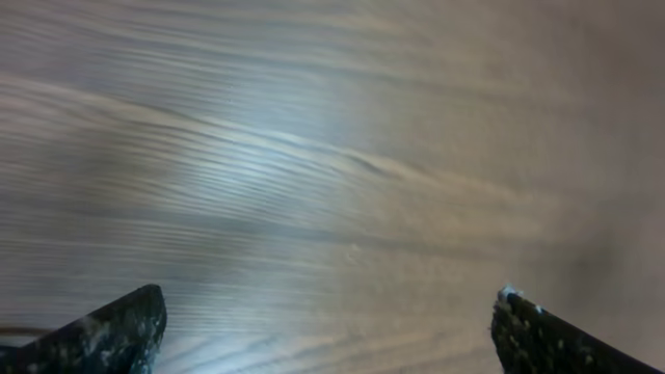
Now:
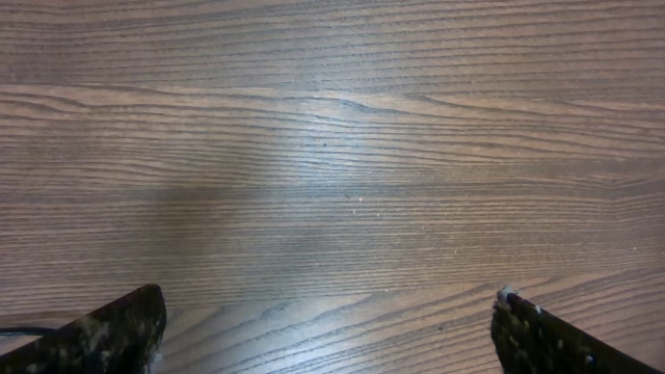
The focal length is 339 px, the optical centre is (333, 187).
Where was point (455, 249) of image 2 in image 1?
[423, 302]
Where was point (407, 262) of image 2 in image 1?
[384, 309]
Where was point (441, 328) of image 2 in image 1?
[401, 372]
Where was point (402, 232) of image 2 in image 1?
[385, 281]
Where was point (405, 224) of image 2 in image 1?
[388, 275]
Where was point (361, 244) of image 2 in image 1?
[350, 289]
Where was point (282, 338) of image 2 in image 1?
[263, 371]
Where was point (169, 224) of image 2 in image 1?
[179, 248]
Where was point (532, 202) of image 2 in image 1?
[484, 268]
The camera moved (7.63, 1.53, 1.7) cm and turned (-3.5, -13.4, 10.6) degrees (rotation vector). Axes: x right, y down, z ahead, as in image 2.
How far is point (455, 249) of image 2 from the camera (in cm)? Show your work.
Same point in image 1: (423, 302)
Lens distortion: small
Without the rotation = (423, 302) rotated by (3.5, 13.4, -10.6) degrees = (533, 262)
Shift in x = 533 - 455 = 78 px
Pixels from centre = 533 - 333 = 200 px
Depth = (focal length × move right - pixels from centre × move ahead) / shift = (339 × 7.63 - 200 × 1.7) / 78 = (2586.57 - 340) / 78 = 2246.57 / 78 = 28.8 cm
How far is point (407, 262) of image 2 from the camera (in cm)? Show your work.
Same point in image 1: (384, 309)
Lens distortion: small
Without the rotation = (384, 309) rotated by (3.5, 13.4, -10.6) degrees = (489, 275)
Shift in x = 489 - 407 = 82 px
Pixels from centre = 489 - 333 = 156 px
Depth = (focal length × move right - pixels from centre × move ahead) / shift = (339 × 7.63 - 156 × 1.7) / 82 = (2586.57 - 265.2) / 82 = 2321.37 / 82 = 28.3 cm
